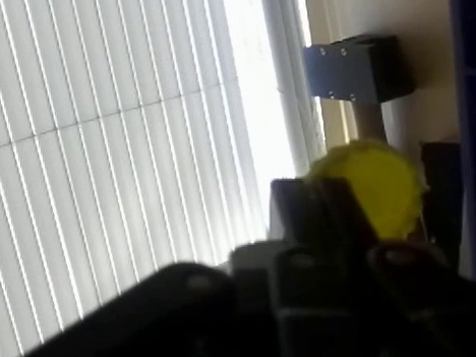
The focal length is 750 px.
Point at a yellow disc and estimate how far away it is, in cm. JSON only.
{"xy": [363, 161], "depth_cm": 16.8}
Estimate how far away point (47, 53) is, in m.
0.667
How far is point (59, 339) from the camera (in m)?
0.105
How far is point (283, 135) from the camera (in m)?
0.760
